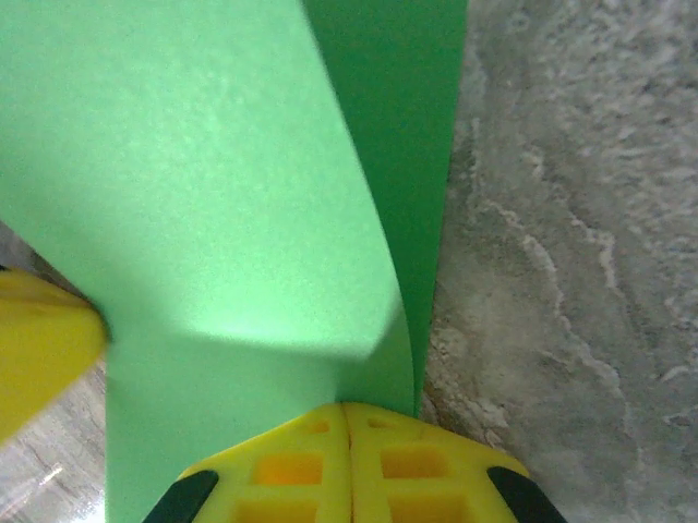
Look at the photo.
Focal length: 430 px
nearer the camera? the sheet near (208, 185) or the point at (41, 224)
sheet near (208, 185)
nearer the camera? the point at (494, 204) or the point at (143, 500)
point at (494, 204)
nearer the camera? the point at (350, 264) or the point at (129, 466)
point at (350, 264)
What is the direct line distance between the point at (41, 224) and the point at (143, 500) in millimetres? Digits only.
98
